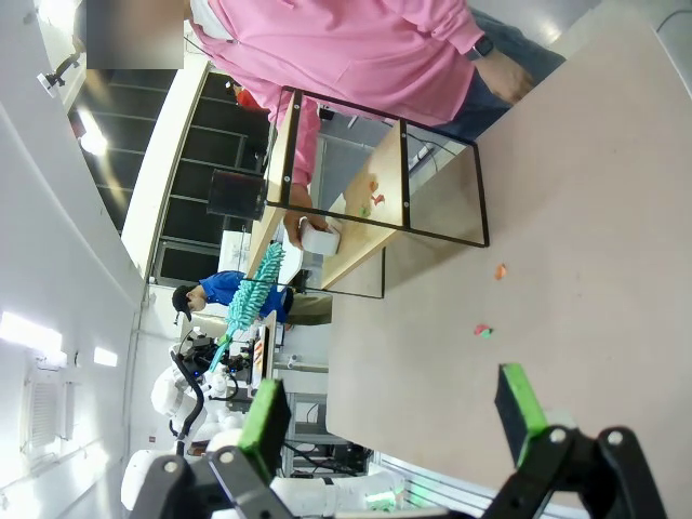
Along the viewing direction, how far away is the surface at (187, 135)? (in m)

5.14

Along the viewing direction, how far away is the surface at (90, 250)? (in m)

2.90

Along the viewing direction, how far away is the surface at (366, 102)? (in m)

0.71

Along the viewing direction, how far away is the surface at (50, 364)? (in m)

2.34

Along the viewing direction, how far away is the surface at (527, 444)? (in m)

0.09

